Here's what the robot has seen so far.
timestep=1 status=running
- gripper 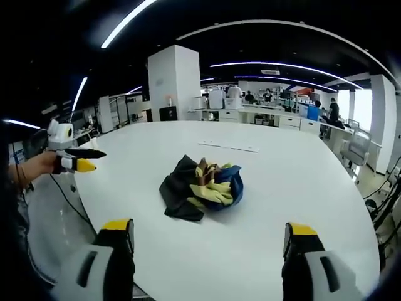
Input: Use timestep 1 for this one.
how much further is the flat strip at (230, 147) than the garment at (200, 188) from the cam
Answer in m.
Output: 0.331 meters.
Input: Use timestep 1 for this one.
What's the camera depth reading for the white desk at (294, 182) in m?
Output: 0.328 meters.
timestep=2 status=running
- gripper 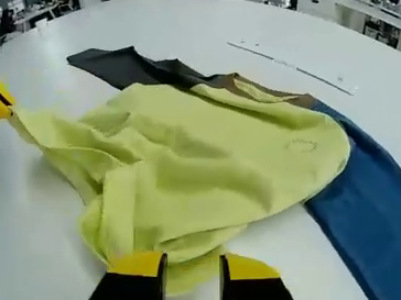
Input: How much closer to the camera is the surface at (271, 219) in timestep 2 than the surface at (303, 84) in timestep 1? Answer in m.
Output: 4.256 meters.
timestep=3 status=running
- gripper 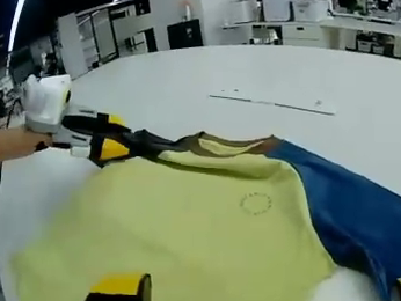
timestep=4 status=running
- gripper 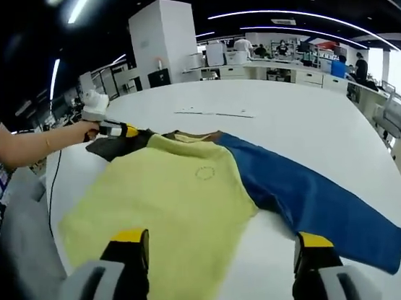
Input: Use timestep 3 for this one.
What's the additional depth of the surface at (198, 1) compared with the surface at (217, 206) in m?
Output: 2.205 meters.
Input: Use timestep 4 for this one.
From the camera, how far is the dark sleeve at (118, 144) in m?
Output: 0.437 meters.
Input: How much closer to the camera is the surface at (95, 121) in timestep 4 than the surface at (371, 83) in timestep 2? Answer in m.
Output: 0.058 meters.
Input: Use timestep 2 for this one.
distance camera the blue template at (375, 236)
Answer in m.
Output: 0.159 meters.
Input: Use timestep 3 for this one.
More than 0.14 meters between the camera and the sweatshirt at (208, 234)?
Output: Yep.
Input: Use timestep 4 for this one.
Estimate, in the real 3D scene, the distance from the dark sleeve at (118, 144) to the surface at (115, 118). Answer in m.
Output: 0.395 meters.
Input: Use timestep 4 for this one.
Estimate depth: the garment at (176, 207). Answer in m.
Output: 0.210 meters.
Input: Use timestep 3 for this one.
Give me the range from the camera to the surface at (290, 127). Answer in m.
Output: 0.372 meters.
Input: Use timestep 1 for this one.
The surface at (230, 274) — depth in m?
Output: 0.141 meters.
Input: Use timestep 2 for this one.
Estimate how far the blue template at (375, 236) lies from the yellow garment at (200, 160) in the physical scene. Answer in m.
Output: 0.182 meters.
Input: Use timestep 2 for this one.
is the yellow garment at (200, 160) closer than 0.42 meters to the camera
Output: Yep.
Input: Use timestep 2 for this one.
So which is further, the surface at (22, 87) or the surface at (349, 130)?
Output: The surface at (22, 87).
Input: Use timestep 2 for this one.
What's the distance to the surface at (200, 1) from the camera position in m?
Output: 0.988 meters.
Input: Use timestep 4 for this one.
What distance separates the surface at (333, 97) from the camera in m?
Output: 0.509 meters.
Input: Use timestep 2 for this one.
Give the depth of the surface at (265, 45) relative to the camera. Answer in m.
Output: 0.480 meters.
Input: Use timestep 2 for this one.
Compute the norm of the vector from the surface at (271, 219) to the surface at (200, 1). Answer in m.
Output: 1.131 meters.
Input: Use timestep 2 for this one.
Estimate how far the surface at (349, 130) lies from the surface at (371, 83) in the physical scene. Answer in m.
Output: 0.230 meters.
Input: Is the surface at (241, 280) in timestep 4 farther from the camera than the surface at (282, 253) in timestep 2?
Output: Nope.
